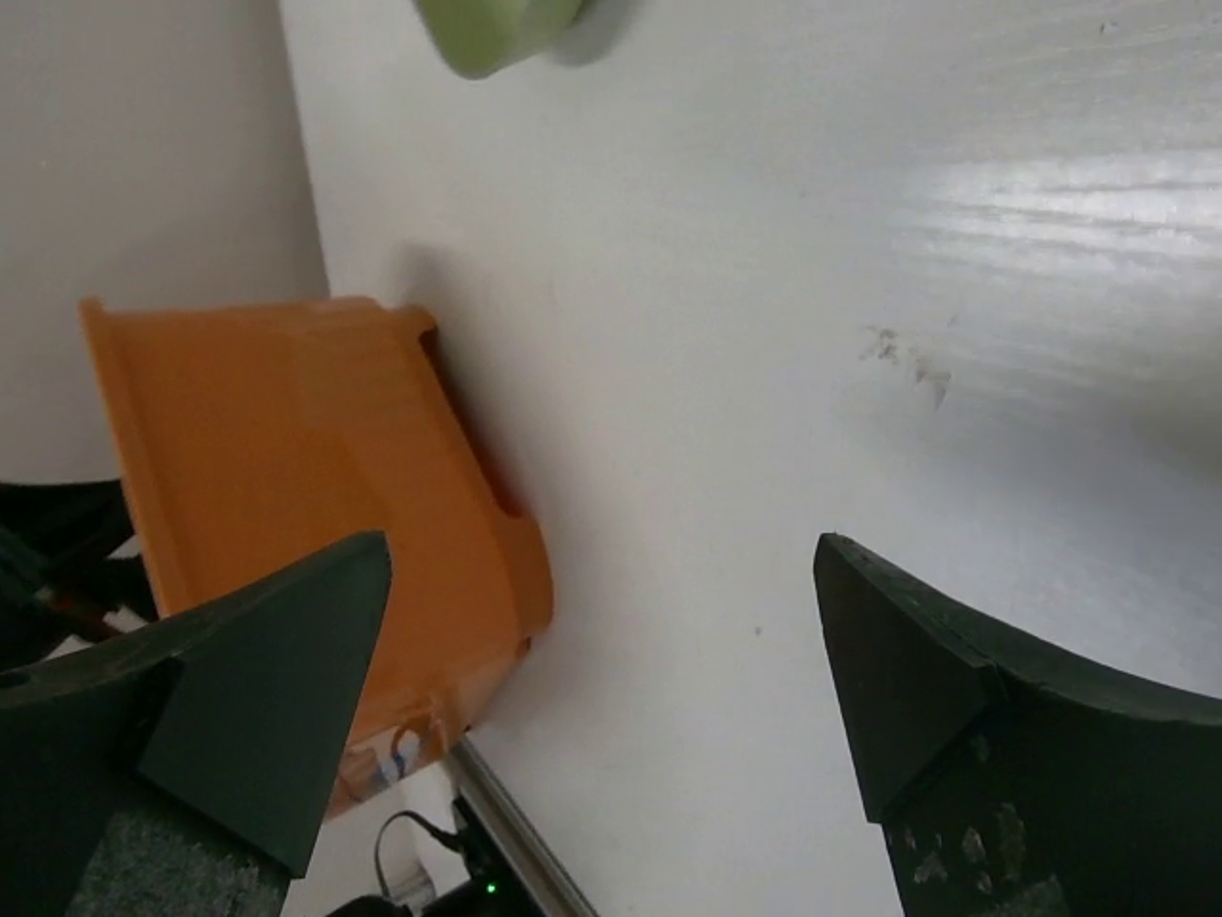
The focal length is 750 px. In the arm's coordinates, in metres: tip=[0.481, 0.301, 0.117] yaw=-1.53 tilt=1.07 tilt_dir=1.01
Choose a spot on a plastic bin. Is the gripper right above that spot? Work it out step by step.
Plastic bin: pixel (287, 428)
Going straight down, the gripper lands at: (889, 463)
Gap right in the picture ~ -0.249 m
Gap up in the picture ~ -0.041 m (measured in the arm's xy plane; from this camera angle, the point appears above the landing spot)
Picture right, in the arm's axes = (cos(yaw), sin(yaw)) = (cos(-1.53), sin(-1.53)) = (0.041, -0.999)
Picture up, in the arm's axes = (-sin(yaw), cos(yaw)) = (0.999, 0.041)
Move = gap right * picture right + gap up * picture up = -0.249 * (0.041, -0.999) + (-0.041) * (0.999, 0.041) = (-0.051, 0.247) m
New position = tip + move = (0.481, 0.301) + (-0.051, 0.247) = (0.430, 0.548) m
Distance to move = sqrt((-0.051)**2 + 0.247**2) = 0.252 m
Lined up (within 0.02 m)? 0.252 >= 0.02, so no
